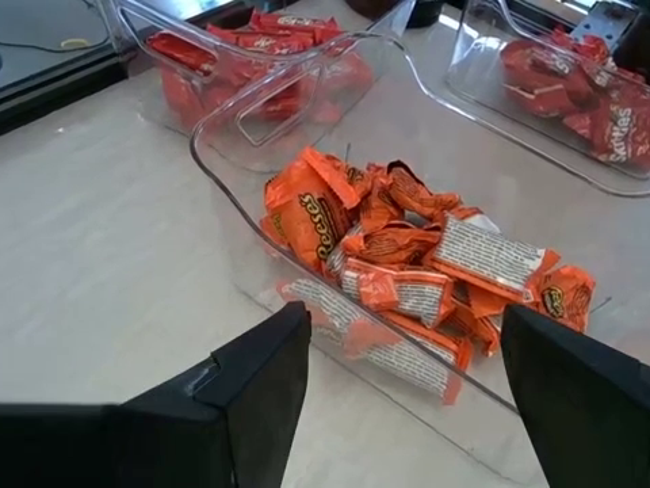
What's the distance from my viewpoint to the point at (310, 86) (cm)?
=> Approximately 31.7 centimeters.
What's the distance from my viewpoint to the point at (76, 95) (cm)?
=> Approximately 36.7 centimeters.
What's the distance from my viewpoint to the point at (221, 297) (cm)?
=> Approximately 27.9 centimeters.
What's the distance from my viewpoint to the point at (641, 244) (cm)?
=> Approximately 35.1 centimeters.
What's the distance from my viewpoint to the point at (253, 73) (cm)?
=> Approximately 26.9 centimeters.
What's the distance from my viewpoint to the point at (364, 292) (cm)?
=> Approximately 24.8 centimeters.
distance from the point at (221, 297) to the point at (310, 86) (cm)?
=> Approximately 16.1 centimeters.
